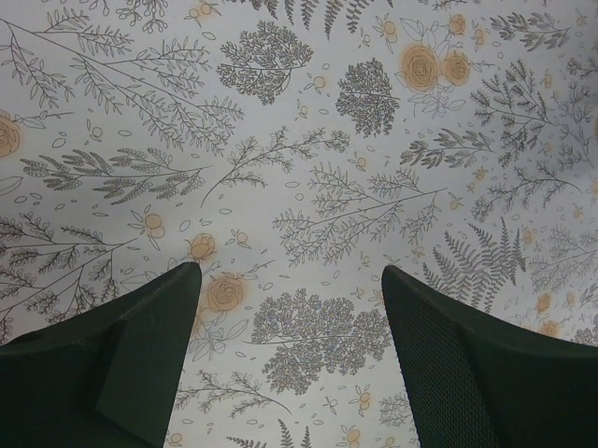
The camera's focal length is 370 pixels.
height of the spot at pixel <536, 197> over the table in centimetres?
0.0 cm

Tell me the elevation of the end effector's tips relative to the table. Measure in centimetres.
13.1 cm

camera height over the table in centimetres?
26.9 cm

